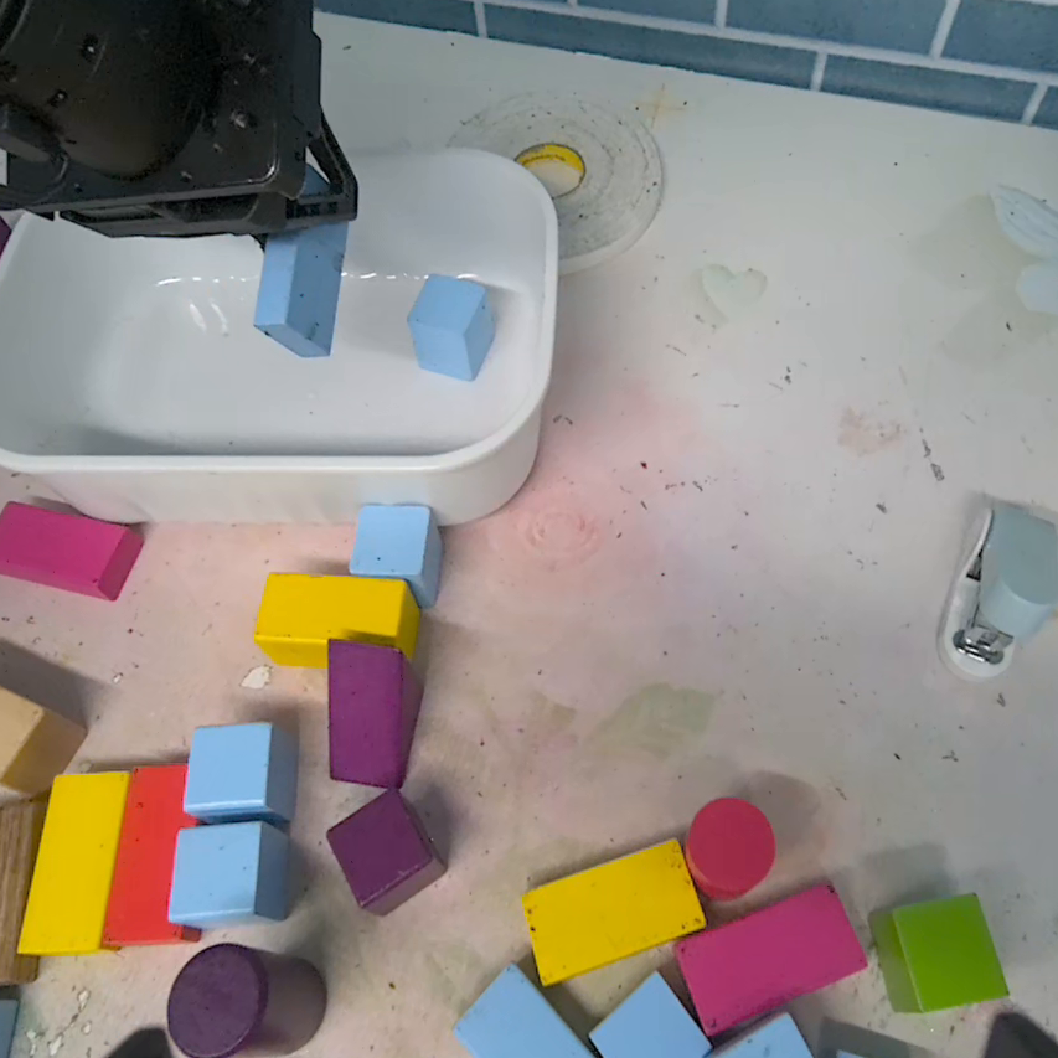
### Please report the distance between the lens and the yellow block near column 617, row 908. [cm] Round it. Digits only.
30

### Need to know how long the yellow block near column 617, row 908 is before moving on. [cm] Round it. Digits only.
6

